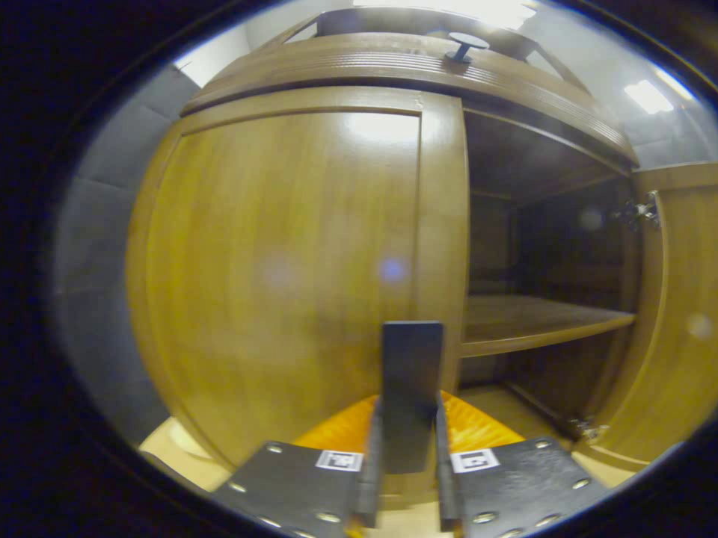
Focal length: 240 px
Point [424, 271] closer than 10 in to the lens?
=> yes
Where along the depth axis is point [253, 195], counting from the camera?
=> about 114 mm
